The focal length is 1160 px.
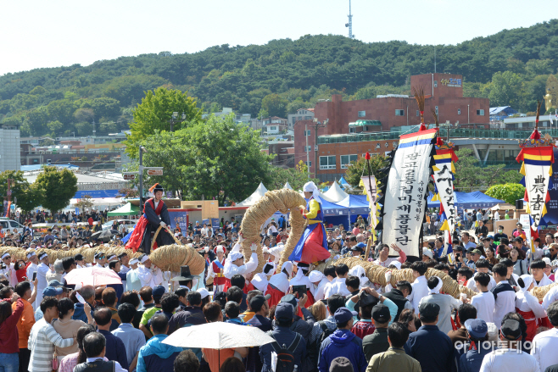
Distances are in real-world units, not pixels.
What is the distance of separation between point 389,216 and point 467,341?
985cm

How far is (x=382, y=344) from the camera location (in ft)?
33.7

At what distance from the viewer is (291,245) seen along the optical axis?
20239 millimetres

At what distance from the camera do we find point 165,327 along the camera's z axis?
34.6 ft

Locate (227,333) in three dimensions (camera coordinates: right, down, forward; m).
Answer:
(-0.41, 1.18, 9.30)

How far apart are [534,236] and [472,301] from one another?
12.0m

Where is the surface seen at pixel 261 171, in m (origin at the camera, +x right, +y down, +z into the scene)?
(-1.06, -0.88, 70.99)

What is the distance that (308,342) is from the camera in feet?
37.7

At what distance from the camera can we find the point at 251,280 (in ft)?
59.5

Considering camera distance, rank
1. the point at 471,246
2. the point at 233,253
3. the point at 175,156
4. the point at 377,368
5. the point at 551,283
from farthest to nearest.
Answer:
the point at 175,156 > the point at 471,246 > the point at 233,253 > the point at 551,283 > the point at 377,368

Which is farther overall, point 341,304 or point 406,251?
point 406,251

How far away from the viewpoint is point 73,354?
10.3 metres

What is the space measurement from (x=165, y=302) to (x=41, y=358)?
138 cm

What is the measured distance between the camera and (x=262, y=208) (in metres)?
20.2

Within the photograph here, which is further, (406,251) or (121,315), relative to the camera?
(406,251)

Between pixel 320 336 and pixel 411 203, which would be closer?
pixel 320 336

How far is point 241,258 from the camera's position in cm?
1832

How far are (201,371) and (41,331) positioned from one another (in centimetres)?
179

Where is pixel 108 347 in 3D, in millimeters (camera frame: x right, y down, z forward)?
(-1561, 1472, 10602)

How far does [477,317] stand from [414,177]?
747cm

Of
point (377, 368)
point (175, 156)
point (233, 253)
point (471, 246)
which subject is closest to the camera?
point (377, 368)

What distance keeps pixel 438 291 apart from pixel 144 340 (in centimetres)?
369

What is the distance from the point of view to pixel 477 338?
382 inches
